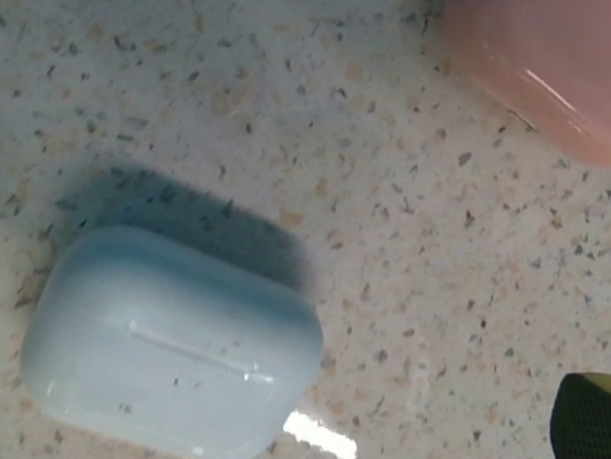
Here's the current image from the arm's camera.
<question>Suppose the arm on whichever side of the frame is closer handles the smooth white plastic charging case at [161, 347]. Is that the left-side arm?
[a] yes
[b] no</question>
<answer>a</answer>
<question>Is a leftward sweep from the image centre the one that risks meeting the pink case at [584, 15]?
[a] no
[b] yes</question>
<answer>a</answer>
